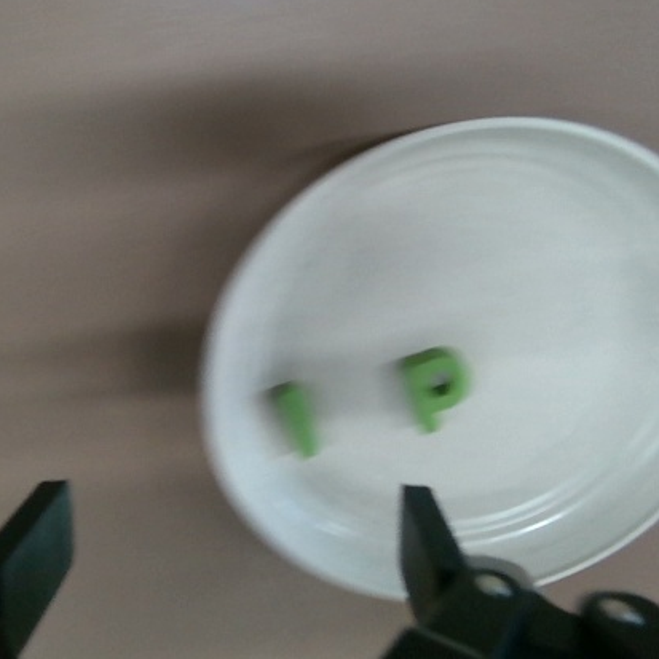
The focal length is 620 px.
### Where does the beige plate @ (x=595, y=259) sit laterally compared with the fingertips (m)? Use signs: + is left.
-0.128

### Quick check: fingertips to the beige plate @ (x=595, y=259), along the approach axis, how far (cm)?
7.0

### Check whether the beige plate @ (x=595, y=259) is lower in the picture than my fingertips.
no

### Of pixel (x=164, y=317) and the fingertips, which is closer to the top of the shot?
pixel (x=164, y=317)

